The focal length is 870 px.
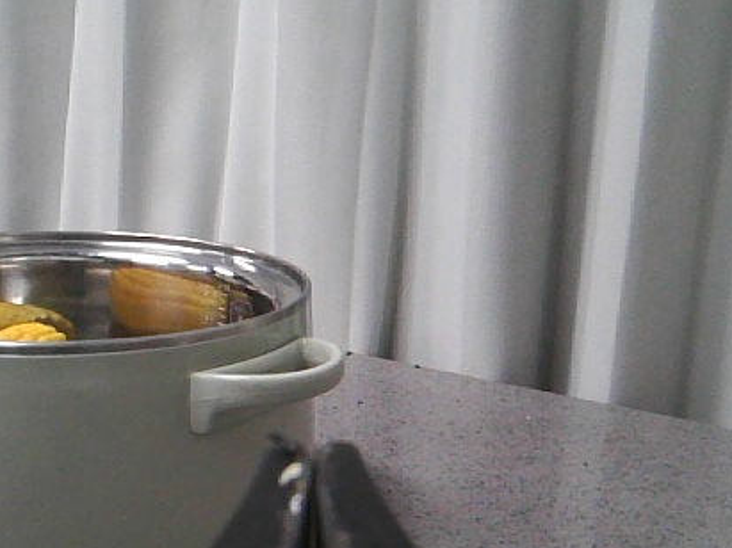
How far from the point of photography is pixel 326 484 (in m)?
0.10

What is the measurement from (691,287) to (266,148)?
0.39 meters

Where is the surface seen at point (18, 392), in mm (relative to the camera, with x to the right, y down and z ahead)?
(-125, 43, 310)

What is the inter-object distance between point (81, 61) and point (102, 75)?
0.03 metres

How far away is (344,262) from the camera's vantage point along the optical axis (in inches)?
30.77

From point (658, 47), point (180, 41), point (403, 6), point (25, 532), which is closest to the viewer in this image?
point (25, 532)

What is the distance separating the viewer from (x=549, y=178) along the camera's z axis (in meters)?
0.73

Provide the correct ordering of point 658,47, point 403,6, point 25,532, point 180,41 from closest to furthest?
point 25,532 → point 658,47 → point 403,6 → point 180,41

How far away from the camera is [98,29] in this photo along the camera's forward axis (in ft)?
2.83

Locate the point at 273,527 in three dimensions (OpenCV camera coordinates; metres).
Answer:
(-0.009, 0.026, 0.089)

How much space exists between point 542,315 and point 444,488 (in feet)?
0.86

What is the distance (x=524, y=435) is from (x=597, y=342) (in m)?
0.13

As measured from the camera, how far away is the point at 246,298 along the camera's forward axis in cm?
48.5

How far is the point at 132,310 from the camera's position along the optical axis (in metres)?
0.53

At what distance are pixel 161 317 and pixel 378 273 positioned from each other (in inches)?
11.40

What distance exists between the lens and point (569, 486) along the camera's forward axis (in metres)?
0.55

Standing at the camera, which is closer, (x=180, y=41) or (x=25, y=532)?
(x=25, y=532)

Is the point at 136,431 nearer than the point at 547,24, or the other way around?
the point at 136,431

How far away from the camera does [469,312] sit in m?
0.74

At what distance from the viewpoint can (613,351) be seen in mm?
712

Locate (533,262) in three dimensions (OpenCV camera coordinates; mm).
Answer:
(139, -10, 737)

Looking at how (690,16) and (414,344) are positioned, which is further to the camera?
(414,344)

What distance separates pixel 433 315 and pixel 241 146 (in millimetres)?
245
